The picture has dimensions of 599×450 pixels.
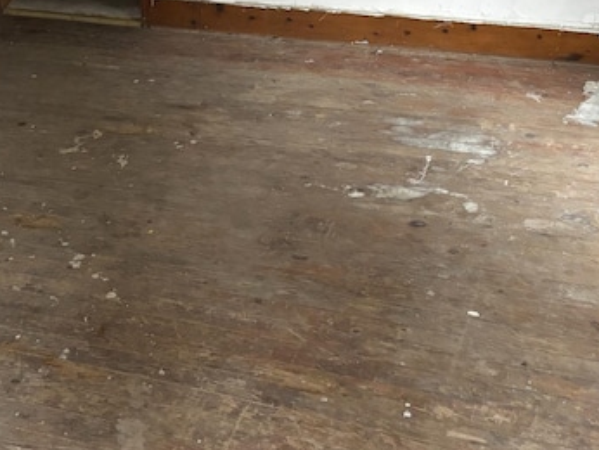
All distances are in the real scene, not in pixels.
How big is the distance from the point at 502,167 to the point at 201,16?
1796 millimetres

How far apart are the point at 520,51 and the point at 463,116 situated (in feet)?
2.41

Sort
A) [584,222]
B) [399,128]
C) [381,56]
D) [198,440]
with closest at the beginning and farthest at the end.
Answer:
[198,440]
[584,222]
[399,128]
[381,56]

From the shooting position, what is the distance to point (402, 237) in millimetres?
2566

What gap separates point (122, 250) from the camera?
2.44 meters

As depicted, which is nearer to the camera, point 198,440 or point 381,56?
point 198,440

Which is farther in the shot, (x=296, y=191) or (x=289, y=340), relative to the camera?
(x=296, y=191)

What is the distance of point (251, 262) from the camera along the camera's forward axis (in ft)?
7.95

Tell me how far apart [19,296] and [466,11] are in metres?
2.49

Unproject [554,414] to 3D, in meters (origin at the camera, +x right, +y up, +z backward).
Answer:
(0.56, -0.42, -1.96)

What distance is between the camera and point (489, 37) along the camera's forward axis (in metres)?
3.88

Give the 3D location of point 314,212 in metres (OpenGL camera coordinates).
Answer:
(0.04, 0.04, -2.68)

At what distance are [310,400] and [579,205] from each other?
128 centimetres

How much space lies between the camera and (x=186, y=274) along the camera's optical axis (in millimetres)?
2353

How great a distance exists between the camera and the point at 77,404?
1882 mm

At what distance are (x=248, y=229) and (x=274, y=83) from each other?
3.83ft

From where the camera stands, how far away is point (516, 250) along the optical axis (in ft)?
8.31

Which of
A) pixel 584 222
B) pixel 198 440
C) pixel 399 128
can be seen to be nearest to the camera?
pixel 198 440

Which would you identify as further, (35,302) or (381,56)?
(381,56)

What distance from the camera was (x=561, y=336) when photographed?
7.23ft

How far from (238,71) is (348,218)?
1.29 metres

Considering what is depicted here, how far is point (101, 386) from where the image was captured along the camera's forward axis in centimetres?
194

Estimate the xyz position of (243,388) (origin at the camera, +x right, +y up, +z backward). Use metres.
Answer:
(-0.13, -0.38, -1.96)
